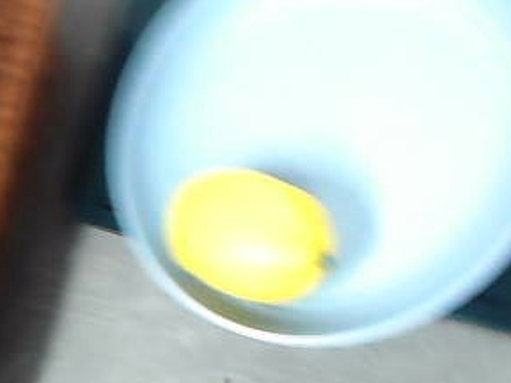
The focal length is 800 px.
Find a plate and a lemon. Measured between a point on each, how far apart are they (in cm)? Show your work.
Plate: at (407, 57), depth ≈ 36.7 cm
Lemon: at (252, 236), depth ≈ 31.9 cm
Difference in the image plane ≈ 11.1 cm
Depth difference = 36.7 - 31.9 = 4.8 cm
Total distance = √(difference in the image plane² + depth difference²) = √(11.1² + 4.8²) = 12.1 cm
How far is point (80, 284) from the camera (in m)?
0.42
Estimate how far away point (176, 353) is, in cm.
38.7
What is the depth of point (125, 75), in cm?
43.1
